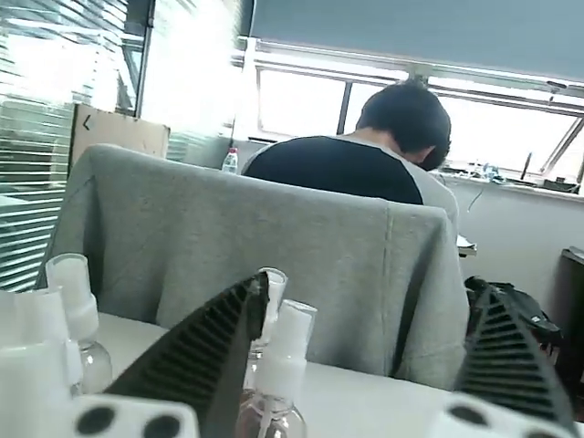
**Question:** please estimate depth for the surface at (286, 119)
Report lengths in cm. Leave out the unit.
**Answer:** 223.1

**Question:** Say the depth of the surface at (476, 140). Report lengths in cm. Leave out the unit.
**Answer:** 202.7

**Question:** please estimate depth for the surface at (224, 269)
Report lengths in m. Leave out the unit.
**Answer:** 0.457

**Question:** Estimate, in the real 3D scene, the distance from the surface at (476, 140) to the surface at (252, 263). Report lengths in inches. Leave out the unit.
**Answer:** 74.1

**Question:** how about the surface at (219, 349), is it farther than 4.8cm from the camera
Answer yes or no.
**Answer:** yes

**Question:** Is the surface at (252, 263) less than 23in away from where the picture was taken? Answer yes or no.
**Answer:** yes

